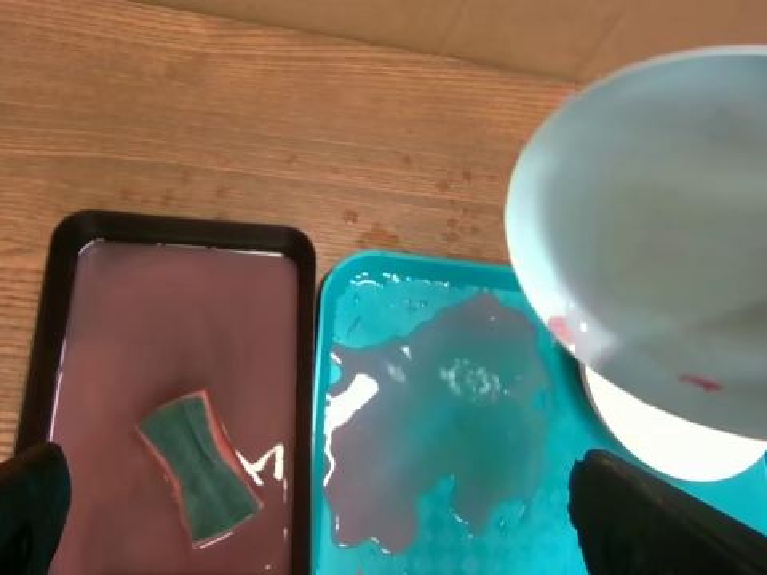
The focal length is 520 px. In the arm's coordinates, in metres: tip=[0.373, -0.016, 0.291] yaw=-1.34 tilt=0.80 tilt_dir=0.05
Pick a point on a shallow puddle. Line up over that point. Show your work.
Shallow puddle: at (449, 417)
Where the gripper would land: (243, 467)
Gap right in the image: about 0.159 m
Gap up in the image: about 0.039 m
Image right, in the arm's axes = (cos(yaw), sin(yaw)) = (cos(-1.34), sin(-1.34)) = (0.229, -0.973)
Image up, in the arm's axes = (-sin(yaw), cos(yaw)) = (0.973, 0.229)
Move = gap right * image right + gap up * image up = 0.159 * (0.229, -0.973) + 0.039 * (0.973, 0.229) = (0.074, -0.146) m
Target = tip + move = (0.373, -0.016) + (0.074, -0.146) = (0.447, -0.162) m
Distance to move = sqrt(0.074^2 + (-0.146)^2) = 0.164 m
Lined up to begin with (within 0.02 m)? 0.164 >= 0.02, so no
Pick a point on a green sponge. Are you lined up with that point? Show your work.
Green sponge: at (197, 468)
Where the gripper would land: (243, 467)
Gap right in the image: about -0.030 m
Gap up in the image: about -0.001 m
Image right, in the arm's axes = (cos(yaw), sin(yaw)) = (cos(-1.34), sin(-1.34)) = (0.229, -0.973)
Image up, in the arm's axes = (-sin(yaw), cos(yaw)) = (0.973, 0.229)
Move = gap right * image right + gap up * image up = -0.030 * (0.229, -0.973) + (-0.001) * (0.973, 0.229) = (-0.008, 0.029) m
Target = tip + move = (0.373, -0.016) + (-0.008, 0.029) = (0.365, 0.013) m
Distance to move = sqrt((-0.008)^2 + 0.029^2) = 0.030 m
Lined up (within 0.02 m)? 0.030 >= 0.02, so no
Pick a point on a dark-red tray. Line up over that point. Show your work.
Dark-red tray: at (176, 320)
Where the gripper would land: (243, 467)
Gap right in the image: about -0.055 m
Gap up in the image: about 0.103 m
Image right, in the arm's axes = (cos(yaw), sin(yaw)) = (cos(-1.34), sin(-1.34)) = (0.229, -0.973)
Image up, in the arm's axes = (-sin(yaw), cos(yaw)) = (0.973, 0.229)
Move = gap right * image right + gap up * image up = -0.055 * (0.229, -0.973) + 0.103 * (0.973, 0.229) = (0.088, 0.077) m
Target = tip + move = (0.373, -0.016) + (0.088, 0.077) = (0.461, 0.061) m
Distance to move = sqrt(0.088^2 + 0.077^2) = 0.117 m
Lined up to begin with (within 0.02 m)? 0.117 >= 0.02, so no
